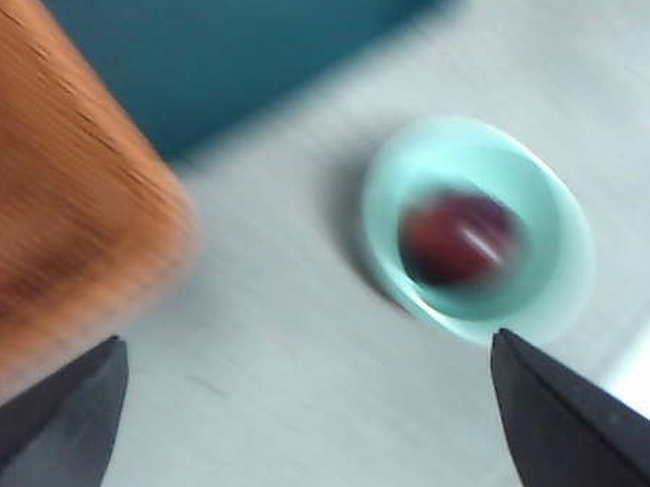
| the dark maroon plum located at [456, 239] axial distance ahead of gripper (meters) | 0.213 |
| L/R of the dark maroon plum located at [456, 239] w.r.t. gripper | right |
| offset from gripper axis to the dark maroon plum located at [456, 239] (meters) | right: 0.076 / down: 0.074 |
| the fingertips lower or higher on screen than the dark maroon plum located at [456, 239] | lower |
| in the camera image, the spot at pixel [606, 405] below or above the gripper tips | below |
